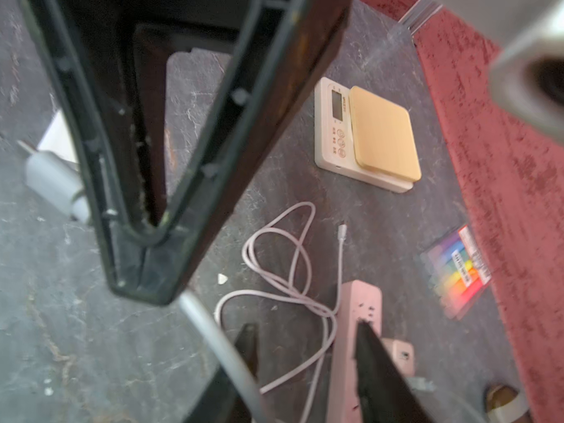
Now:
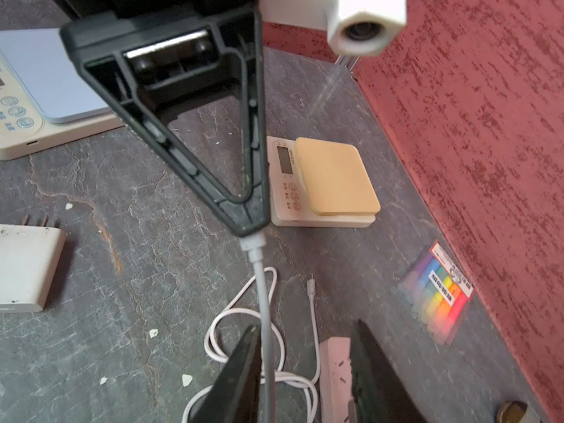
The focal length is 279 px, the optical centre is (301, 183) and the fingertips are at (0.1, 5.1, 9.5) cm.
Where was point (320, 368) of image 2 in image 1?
[340, 304]
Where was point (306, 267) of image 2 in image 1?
[340, 213]
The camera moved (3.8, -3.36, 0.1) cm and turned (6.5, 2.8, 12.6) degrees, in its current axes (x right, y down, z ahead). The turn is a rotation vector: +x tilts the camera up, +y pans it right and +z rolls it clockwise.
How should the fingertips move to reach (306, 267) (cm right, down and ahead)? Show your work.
In image 1: (340, 213)
Lens distortion: small
Corrected for the turn = (340, 213) rotated by (-6.5, -2.8, -12.6) degrees = (336, 237)
Disparity in x = 336 − 306 = 30 px
Pixels from centre = 336 − 301 = 35 px
Depth = (focal length × move right − pixels from centre × move ahead) ÷ disparity = (279 × 3.8 − 35 × 0.1) ÷ 30 = (1060.2 − 3.5) ÷ 30 = 1056.7 ÷ 30 = 35.2 cm
Right of the camera ≈ 0.7 cm
Down from the camera ≈ 9.9 cm
Offset = (right, down, depth) − fingertips = (0.7, 9.9, 35.2) − (0.1, 5.1, 9.5) = (0.6, 4.8, 25.7) cm
Between the fingers? no
